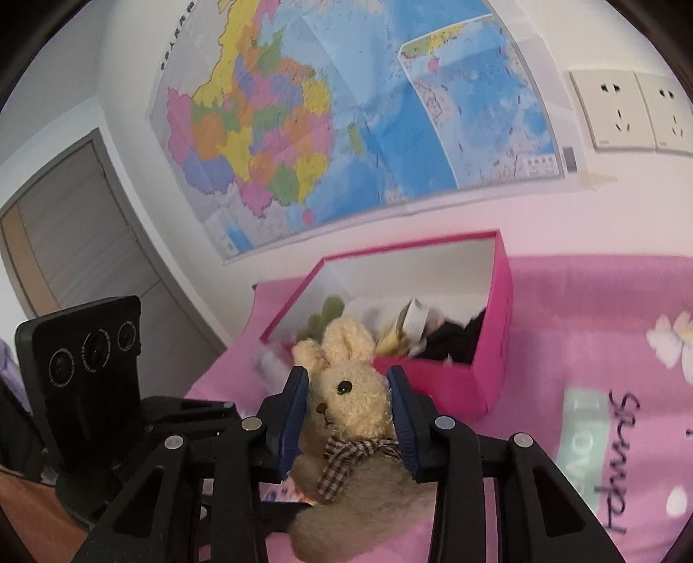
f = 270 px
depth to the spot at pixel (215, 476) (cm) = 4.9
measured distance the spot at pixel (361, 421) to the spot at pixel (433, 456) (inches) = 1.4
